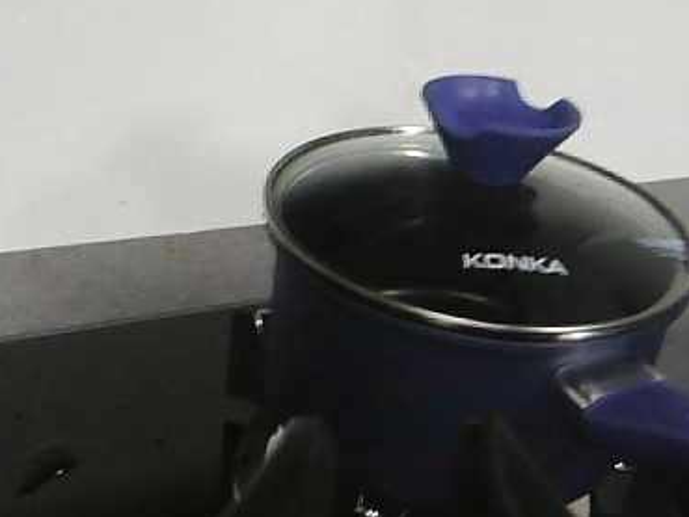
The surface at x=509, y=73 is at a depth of 658 mm.
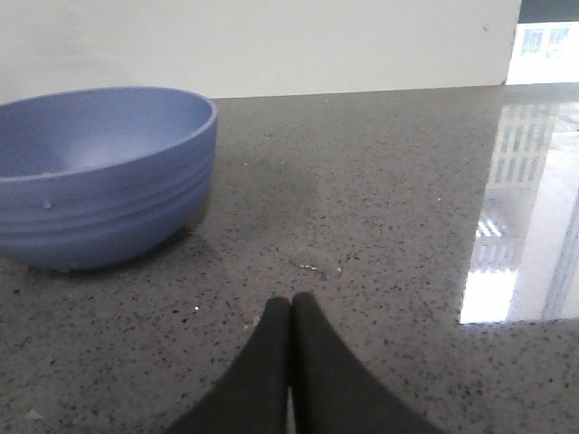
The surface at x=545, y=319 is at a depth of 200 mm.
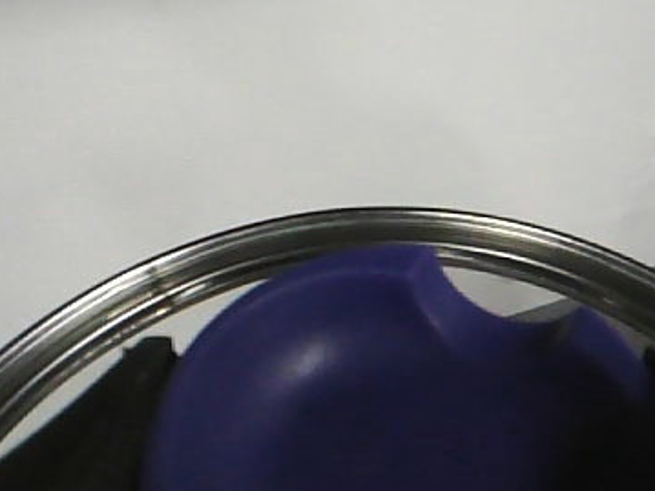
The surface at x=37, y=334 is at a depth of 170 mm.
